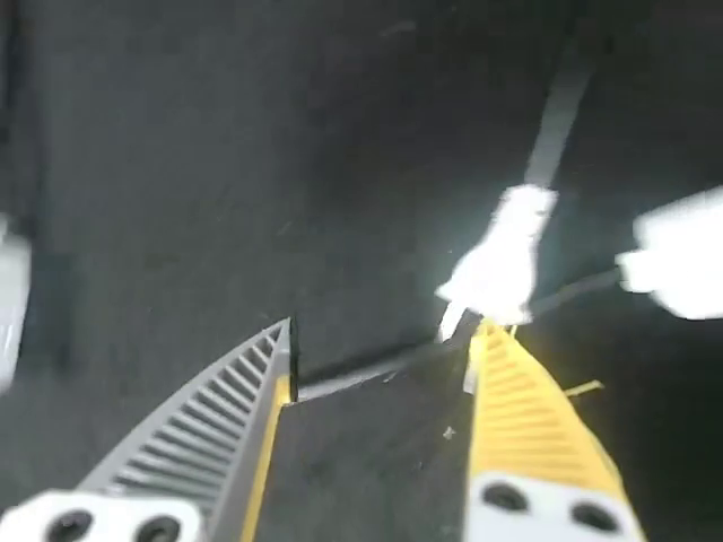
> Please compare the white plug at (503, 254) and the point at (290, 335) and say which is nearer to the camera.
The point at (290, 335)
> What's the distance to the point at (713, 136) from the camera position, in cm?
14.9 cm
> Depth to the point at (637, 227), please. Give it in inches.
6.1 in
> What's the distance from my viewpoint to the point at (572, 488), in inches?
2.9 in
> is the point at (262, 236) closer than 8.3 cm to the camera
No
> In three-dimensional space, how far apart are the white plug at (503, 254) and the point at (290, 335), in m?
0.078 m
